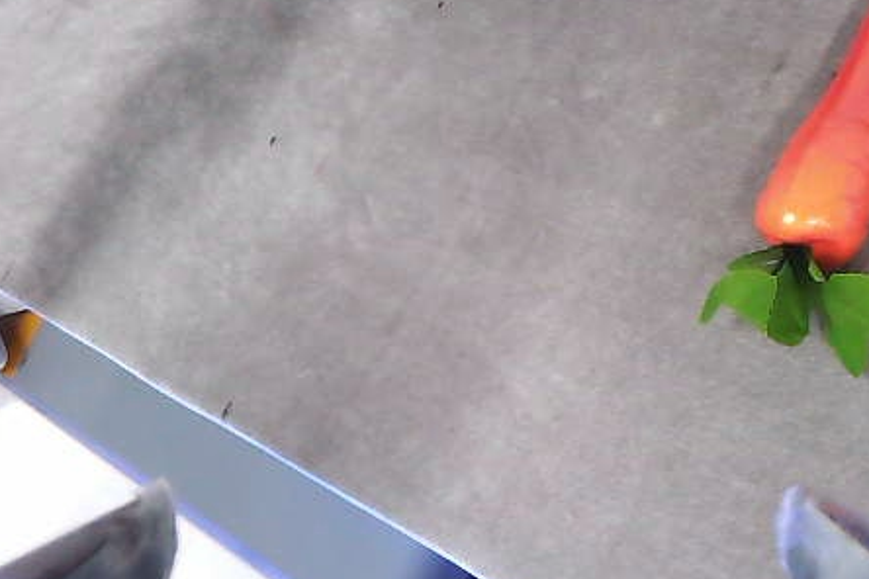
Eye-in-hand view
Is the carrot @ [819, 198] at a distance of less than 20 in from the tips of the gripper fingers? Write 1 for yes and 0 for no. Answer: 1
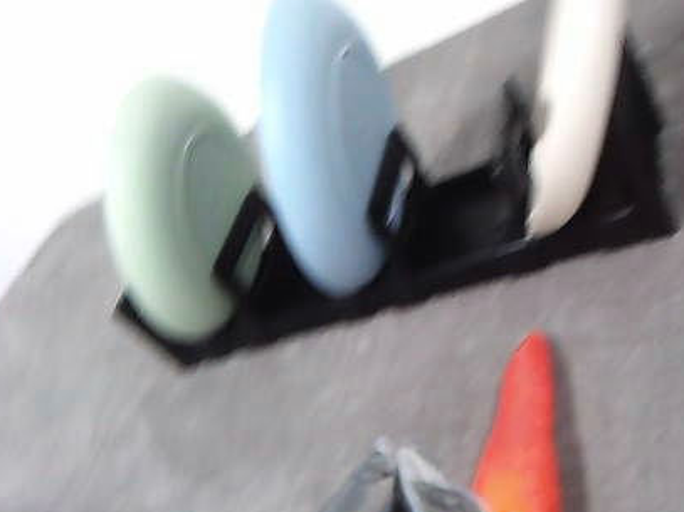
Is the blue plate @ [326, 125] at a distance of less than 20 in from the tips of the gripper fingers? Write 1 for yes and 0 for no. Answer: 1
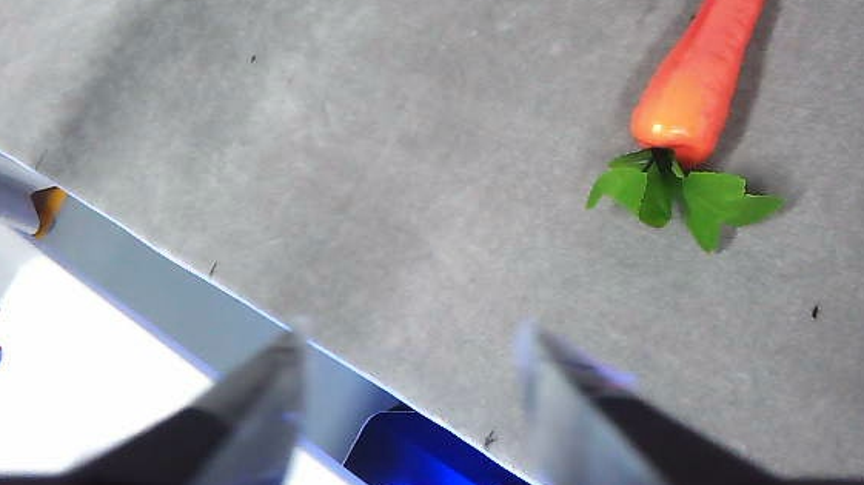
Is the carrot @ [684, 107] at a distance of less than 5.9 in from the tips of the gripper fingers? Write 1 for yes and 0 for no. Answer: 0
